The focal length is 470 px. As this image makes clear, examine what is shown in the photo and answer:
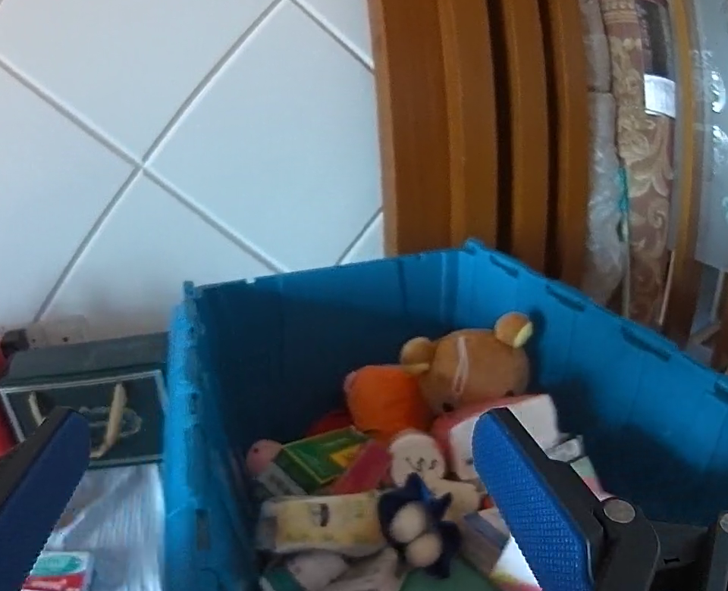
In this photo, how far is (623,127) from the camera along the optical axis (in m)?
0.96

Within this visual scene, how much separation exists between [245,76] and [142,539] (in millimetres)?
758

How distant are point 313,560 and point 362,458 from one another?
92 mm

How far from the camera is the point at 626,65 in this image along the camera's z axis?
0.90 metres

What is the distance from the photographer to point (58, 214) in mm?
686

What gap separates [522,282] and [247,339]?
0.35 m

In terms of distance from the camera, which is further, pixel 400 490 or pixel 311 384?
pixel 311 384

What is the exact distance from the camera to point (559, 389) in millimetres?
479

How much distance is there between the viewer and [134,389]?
1.942ft

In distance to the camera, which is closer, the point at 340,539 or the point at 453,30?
the point at 340,539

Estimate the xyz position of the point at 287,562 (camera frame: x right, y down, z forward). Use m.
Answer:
(-0.047, 0.191, 0.292)

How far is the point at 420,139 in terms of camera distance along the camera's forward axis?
0.80 m

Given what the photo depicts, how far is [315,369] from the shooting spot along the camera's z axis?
2.052ft

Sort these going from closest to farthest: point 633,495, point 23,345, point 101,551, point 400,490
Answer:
point 400,490 → point 633,495 → point 101,551 → point 23,345

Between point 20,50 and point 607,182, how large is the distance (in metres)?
1.25

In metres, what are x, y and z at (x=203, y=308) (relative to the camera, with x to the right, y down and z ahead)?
(-0.188, 0.017, 0.529)

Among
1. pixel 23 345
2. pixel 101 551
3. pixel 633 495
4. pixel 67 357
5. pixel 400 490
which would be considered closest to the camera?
pixel 400 490

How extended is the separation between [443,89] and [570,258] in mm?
486

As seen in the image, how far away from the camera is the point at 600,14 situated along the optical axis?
895 mm

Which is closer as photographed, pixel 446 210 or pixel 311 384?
pixel 311 384

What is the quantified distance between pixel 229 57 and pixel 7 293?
60.3 cm

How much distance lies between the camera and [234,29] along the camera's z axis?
0.71m

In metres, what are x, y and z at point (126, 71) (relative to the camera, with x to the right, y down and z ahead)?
(-0.393, -0.385, 0.656)
